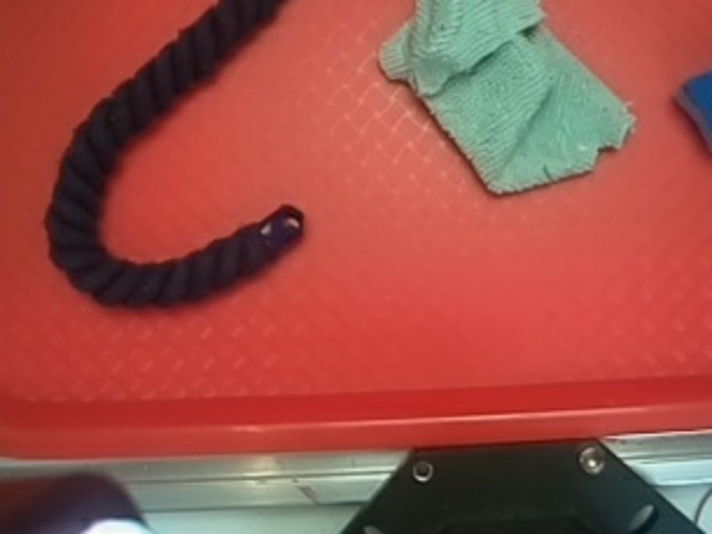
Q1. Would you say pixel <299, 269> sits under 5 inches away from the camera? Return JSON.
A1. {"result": false}

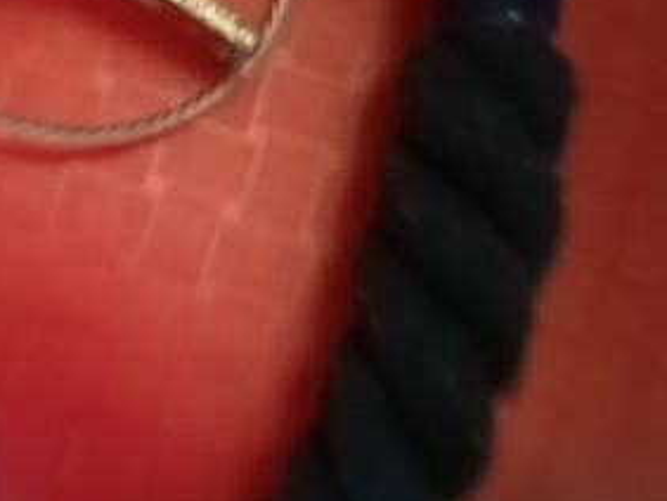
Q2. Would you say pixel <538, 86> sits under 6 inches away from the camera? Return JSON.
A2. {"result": true}

